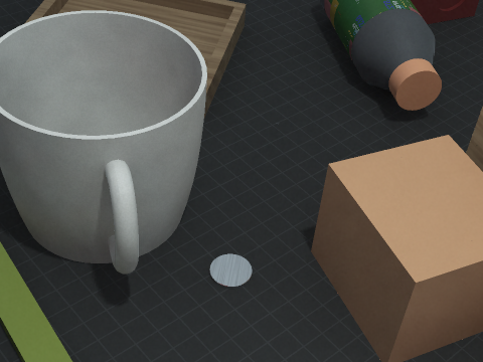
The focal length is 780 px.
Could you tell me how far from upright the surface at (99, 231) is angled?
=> 8°.
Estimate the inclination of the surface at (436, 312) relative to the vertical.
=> 0°.
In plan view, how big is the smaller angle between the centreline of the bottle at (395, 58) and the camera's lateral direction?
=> 77°.
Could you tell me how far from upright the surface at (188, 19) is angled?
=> 90°.
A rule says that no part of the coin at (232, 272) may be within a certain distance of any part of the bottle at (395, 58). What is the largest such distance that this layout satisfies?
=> 14.9 cm.
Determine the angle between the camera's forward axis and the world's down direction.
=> 47°.
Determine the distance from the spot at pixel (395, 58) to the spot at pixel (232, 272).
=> 17.8 cm.
